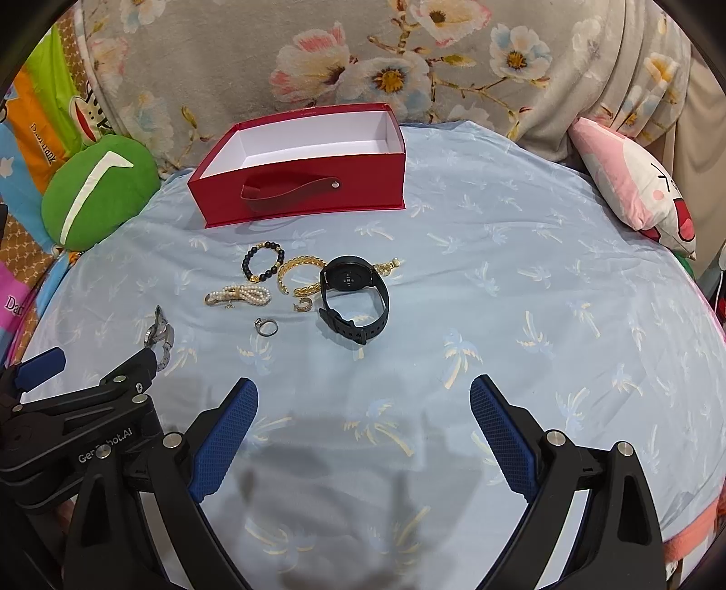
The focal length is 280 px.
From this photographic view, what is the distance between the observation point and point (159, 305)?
0.29 metres

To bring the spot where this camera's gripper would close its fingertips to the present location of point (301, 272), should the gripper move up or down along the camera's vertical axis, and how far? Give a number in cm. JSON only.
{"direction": "up", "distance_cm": 7.3}

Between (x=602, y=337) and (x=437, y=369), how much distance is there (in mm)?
207

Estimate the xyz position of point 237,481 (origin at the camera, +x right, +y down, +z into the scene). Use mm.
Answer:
(-96, 133, 165)

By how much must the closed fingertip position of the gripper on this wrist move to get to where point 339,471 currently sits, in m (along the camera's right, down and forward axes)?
(-0.019, 0.082, 0.046)

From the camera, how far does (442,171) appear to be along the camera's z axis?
48.7 centimetres

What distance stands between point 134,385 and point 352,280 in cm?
21.2

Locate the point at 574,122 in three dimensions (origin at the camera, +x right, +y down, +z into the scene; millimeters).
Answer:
(530, -461, 446)

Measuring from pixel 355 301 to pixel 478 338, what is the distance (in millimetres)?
124

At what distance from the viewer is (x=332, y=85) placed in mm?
476

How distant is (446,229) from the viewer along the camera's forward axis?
362 millimetres

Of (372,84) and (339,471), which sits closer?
(339,471)

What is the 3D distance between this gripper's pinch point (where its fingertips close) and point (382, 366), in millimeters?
104

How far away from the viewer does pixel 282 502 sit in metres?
0.16

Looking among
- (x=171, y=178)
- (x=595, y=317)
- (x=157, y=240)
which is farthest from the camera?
(x=171, y=178)

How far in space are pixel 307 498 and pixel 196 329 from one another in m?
0.21

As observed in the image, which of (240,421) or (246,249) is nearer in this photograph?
(240,421)

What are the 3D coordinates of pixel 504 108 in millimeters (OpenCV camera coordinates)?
(342, -482, 503)

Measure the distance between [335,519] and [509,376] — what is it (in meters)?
0.18

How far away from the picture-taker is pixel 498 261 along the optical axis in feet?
1.04

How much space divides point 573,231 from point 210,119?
79.9cm

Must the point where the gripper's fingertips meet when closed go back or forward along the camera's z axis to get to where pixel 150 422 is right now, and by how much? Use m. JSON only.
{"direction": "back", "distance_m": 0.049}

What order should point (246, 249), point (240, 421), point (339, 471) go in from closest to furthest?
point (240, 421), point (339, 471), point (246, 249)

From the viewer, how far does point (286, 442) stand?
7.44 inches

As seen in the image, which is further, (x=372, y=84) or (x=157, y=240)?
(x=372, y=84)

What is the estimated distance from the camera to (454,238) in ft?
1.14

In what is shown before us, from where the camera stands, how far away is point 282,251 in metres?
0.33
